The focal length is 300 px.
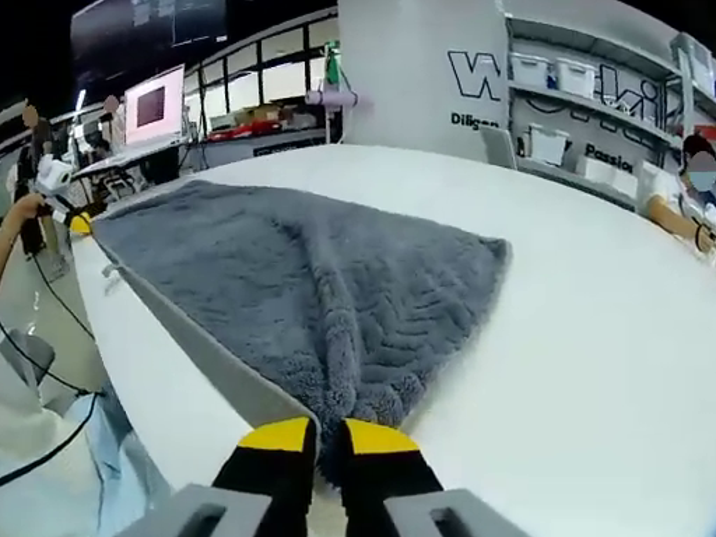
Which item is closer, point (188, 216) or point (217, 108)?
point (188, 216)

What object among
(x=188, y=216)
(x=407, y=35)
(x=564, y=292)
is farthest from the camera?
(x=407, y=35)

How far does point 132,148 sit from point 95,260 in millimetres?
676

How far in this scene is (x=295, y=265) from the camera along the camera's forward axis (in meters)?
0.258

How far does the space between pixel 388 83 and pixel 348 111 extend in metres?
0.517

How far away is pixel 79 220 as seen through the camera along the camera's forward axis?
39.3 centimetres

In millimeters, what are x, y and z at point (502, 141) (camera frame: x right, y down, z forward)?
(731, -627, 1246)

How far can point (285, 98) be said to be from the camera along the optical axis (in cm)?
377.8

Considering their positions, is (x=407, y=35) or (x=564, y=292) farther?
(x=407, y=35)

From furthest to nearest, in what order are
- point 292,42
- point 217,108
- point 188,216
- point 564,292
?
point 217,108 → point 292,42 → point 188,216 → point 564,292

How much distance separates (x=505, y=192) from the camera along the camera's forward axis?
2.021 feet

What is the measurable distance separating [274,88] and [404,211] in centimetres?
454.2

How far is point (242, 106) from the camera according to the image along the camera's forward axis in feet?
14.370

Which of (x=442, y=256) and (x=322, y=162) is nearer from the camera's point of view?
(x=442, y=256)

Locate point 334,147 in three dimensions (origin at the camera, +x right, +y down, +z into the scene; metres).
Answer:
(-0.094, -0.540, 1.237)

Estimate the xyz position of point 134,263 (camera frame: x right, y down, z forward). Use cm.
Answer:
(-27.6, -0.9, 29.2)

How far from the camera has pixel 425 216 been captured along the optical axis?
17.10 inches

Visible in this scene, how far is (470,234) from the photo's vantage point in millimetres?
327

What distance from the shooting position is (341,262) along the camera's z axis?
0.820 feet

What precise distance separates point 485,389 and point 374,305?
3.82 inches

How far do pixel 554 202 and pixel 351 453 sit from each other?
2.482ft

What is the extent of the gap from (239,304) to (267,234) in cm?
13.6

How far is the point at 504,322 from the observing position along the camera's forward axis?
8.77 inches
